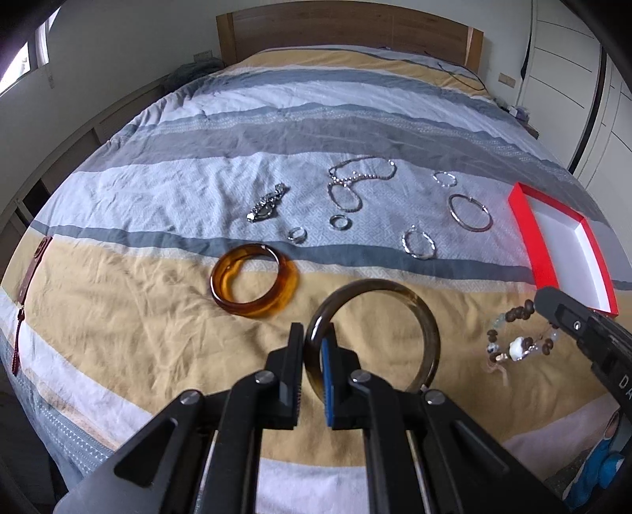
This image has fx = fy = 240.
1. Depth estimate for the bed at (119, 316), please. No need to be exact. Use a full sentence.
The camera is separated from the bed at (119, 316) by 19 centimetres.
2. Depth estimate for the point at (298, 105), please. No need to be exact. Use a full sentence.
The camera is separated from the point at (298, 105) by 50 centimetres.
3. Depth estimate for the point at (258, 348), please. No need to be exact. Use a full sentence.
The camera is separated from the point at (258, 348) by 18 centimetres.
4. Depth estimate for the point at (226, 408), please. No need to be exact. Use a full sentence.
The camera is separated from the point at (226, 408) by 6 centimetres.
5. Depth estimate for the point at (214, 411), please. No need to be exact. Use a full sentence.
The camera is separated from the point at (214, 411) by 6 centimetres.
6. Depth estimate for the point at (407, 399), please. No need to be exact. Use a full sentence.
The camera is separated from the point at (407, 399) by 7 centimetres.
